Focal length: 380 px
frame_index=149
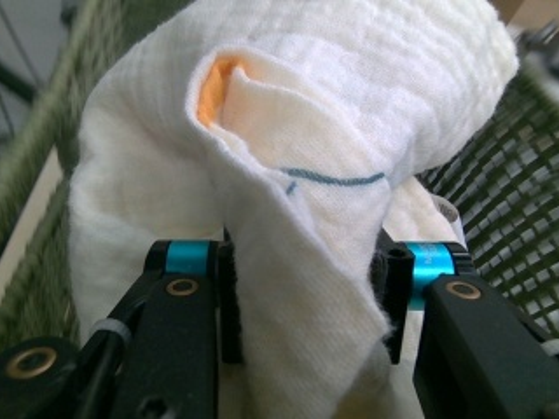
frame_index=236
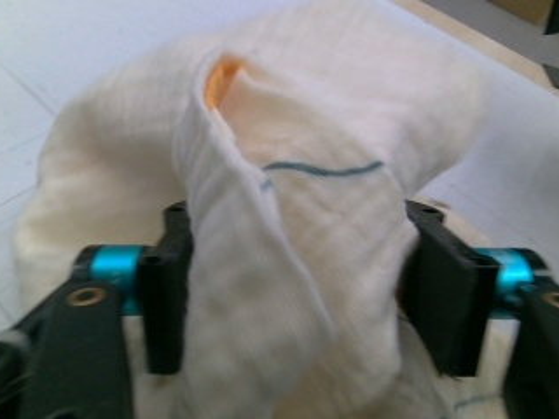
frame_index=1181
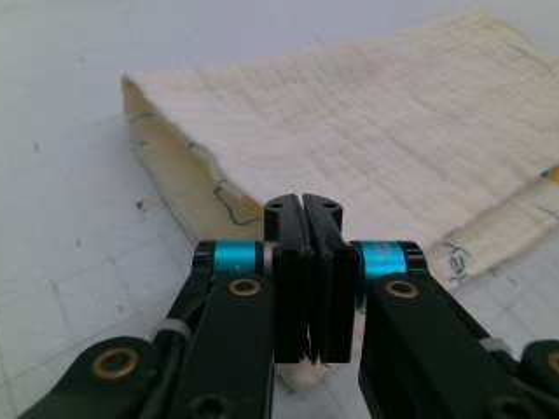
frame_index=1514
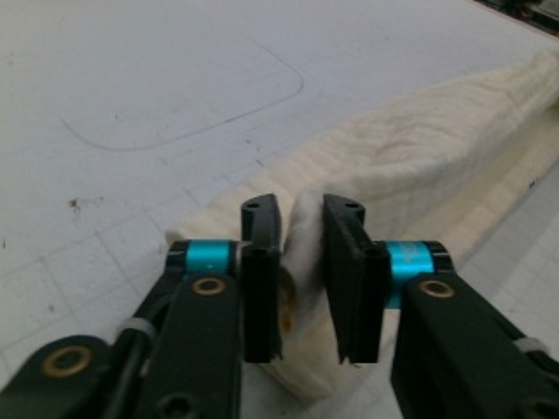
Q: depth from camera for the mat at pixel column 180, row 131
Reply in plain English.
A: Maybe 18.6 cm.
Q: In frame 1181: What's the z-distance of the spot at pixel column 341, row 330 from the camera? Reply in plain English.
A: Around 8.0 cm.
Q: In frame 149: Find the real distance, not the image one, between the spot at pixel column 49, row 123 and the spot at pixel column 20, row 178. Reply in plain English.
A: Around 2.5 cm.
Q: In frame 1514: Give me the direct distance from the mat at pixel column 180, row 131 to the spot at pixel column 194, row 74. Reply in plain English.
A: Approximately 5.8 cm.
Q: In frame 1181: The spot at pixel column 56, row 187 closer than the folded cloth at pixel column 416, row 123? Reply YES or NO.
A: YES.
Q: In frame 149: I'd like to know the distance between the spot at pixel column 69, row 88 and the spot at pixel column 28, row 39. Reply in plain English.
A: Estimated: 160.9 cm.
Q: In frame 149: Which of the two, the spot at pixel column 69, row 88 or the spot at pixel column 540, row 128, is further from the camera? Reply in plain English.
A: The spot at pixel column 540, row 128 is deeper.
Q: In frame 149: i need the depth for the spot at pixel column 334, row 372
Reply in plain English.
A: About 6.8 cm from the camera.
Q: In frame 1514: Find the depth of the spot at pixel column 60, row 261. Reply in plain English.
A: Around 12.7 cm.
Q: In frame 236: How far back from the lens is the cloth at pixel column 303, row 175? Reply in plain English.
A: I'd say 9.0 cm.
